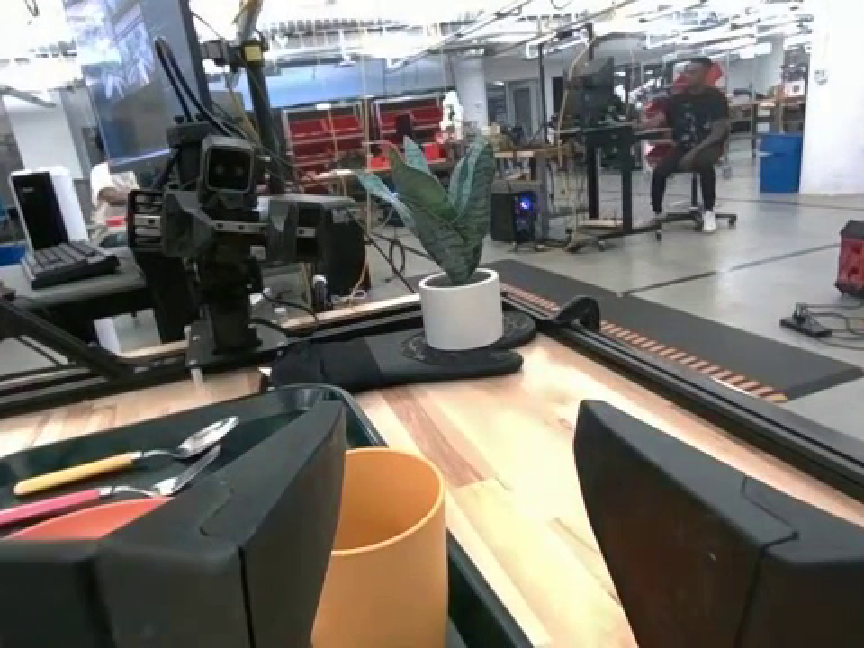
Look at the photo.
the cup at (382, 611) depth along approach from the jaw tips: 8.5 cm.
the cup at (382, 611) above/below tool axis (wrist cam): 13.7 cm down.
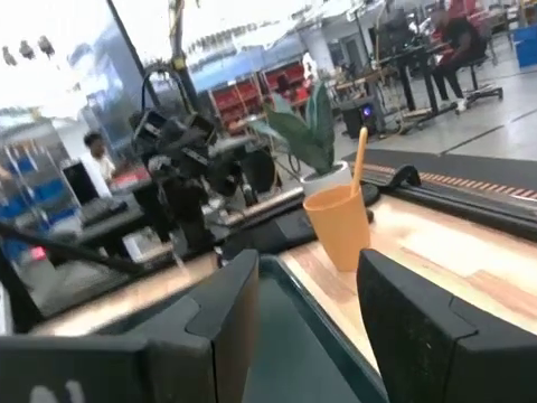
the cup depth along approach from the jaw tips: 34.9 cm.
